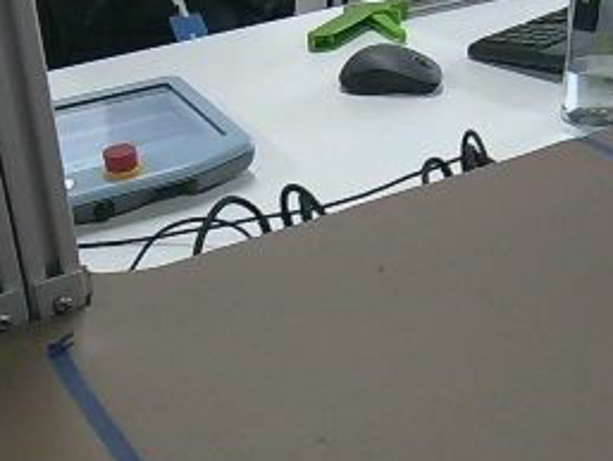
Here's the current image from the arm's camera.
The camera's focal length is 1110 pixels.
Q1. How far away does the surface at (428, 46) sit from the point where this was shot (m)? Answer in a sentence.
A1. The surface at (428, 46) has a depth from the camera of 1.311 metres.

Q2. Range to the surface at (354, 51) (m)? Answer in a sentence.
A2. In camera coordinates, the surface at (354, 51) has a depth of 1.298 metres.

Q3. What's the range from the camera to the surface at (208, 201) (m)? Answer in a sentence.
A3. The surface at (208, 201) is at a depth of 0.950 metres.

